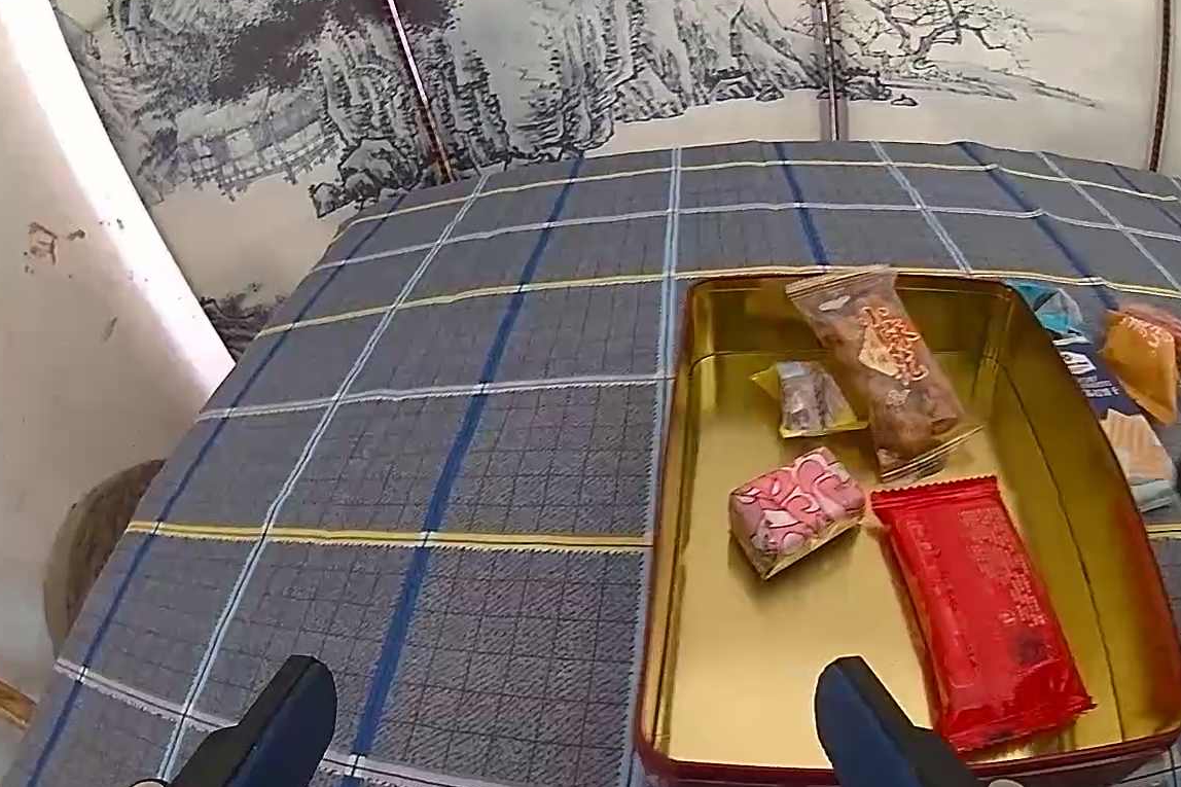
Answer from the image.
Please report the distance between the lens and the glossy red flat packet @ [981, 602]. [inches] 7.4 in
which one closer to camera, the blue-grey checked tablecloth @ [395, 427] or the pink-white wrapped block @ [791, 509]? the pink-white wrapped block
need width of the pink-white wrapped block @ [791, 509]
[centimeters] 3.4 cm
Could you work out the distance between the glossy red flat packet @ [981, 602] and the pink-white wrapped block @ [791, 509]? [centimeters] 8.0 cm
